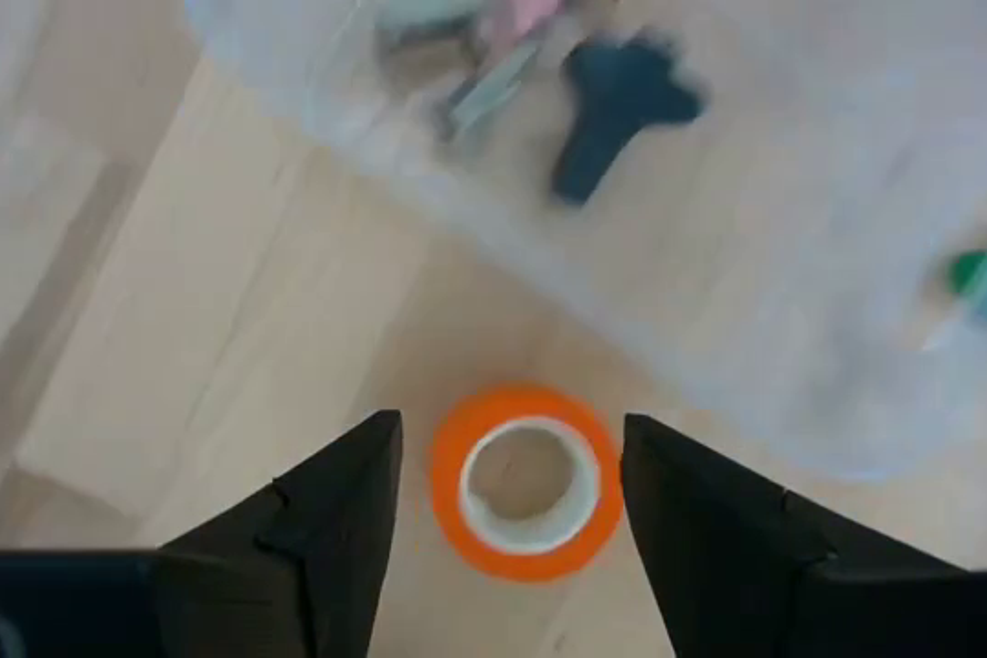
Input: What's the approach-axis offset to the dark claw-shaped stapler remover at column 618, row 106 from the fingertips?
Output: About 4.9 inches along the axis.
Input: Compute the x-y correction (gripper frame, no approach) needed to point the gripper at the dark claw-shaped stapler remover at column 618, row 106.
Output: Go 1.9 inches right and 2.4 inches up.
